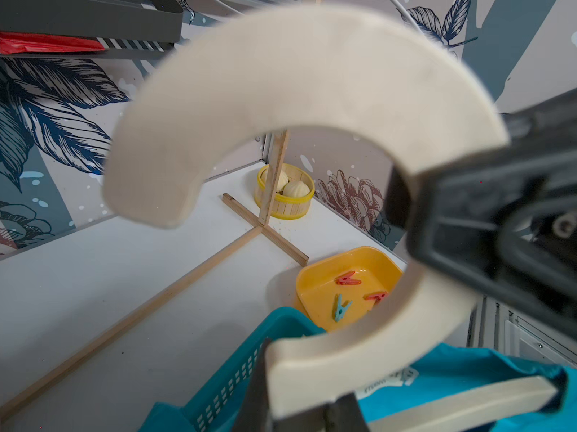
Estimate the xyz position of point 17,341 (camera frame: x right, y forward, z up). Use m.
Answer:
(-0.373, 0.340, -0.161)

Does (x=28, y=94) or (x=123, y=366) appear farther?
(x=28, y=94)

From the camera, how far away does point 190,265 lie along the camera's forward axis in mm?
486

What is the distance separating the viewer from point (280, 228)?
0.623m

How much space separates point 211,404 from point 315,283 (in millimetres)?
283

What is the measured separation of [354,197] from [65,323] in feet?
2.267

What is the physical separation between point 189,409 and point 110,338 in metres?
0.193

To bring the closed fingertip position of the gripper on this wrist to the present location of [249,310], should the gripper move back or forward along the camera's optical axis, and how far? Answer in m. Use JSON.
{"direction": "forward", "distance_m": 0.353}

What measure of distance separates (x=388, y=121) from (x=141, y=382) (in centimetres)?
43.5

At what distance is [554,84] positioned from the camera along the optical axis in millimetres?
415

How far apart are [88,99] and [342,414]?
584 millimetres

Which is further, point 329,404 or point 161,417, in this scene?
point 161,417

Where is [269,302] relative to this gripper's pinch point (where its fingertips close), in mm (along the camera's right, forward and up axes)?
(-37, 374, -106)

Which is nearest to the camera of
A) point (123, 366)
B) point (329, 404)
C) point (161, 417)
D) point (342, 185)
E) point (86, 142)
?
point (329, 404)

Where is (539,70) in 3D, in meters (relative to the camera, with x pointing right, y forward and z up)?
(0.442, 0.420, 0.240)

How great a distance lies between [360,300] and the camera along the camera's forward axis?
1.694ft

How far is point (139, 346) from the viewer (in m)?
0.369

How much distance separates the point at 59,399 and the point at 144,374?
0.092 metres

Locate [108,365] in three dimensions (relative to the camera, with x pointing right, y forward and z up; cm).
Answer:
(-25.2, 34.5, -19.5)

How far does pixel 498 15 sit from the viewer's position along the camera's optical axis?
424 mm

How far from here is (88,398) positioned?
316 mm

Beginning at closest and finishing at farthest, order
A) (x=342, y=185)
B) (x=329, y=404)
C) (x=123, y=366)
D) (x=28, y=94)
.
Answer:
(x=329, y=404) < (x=123, y=366) < (x=28, y=94) < (x=342, y=185)

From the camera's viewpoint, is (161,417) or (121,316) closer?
(161,417)

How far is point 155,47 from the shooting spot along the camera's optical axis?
32.4 cm

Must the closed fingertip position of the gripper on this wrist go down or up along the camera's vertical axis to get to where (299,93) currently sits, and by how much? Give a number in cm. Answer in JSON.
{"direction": "up", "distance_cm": 6.8}

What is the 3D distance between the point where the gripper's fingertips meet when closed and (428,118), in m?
0.088

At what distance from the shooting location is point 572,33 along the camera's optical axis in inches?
15.08
